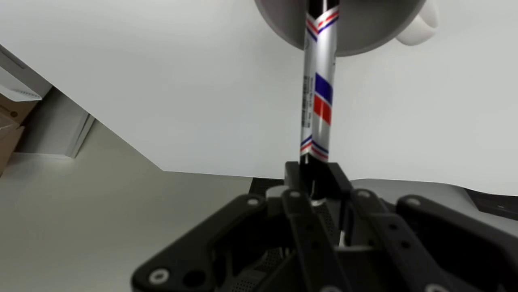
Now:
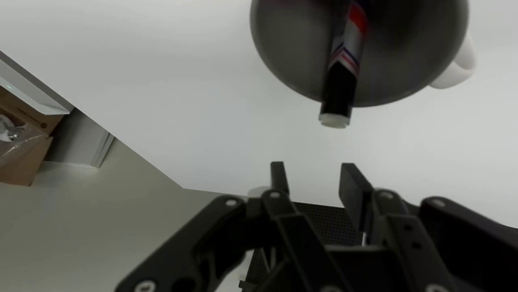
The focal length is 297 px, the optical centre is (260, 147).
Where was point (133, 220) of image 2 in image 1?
[111, 209]
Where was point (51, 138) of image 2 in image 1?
[22, 127]
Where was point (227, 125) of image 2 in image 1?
[208, 94]
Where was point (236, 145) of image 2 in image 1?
[217, 117]
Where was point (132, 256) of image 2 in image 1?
[111, 245]
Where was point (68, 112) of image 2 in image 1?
[40, 98]
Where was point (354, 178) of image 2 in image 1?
on the gripper
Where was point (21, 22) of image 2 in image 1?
out of view
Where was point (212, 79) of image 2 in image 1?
[191, 40]
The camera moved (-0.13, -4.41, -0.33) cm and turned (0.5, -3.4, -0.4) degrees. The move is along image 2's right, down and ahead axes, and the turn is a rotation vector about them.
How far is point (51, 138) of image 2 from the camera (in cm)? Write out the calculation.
Same point in image 1: (22, 127)
Lens distortion: small
Corrected for the turn = (22, 127) rotated by (-0.5, 3.4, 0.4) degrees = (50, 129)
Disparity in y = 129 - 138 = -9 px, too small to triangulate
Depth by eye ≈ 165.4 cm
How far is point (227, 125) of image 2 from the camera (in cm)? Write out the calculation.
Same point in image 1: (208, 94)
Lens distortion: small
Corrected for the turn = (208, 94) rotated by (-0.5, 3.4, 0.4) degrees = (226, 97)
Disparity in y = 97 - 125 = -28 px
Pixels from centre = 97 - 147 = -50 px
Depth = (focal length · move down - pixels from centre · move ahead) / disparity = (297 · (-4.41) - (-50) · (-0.33)) / (-28) = (-1309.77 - 16.5) / (-28) = -1326.27 / (-28) = 47.4 cm
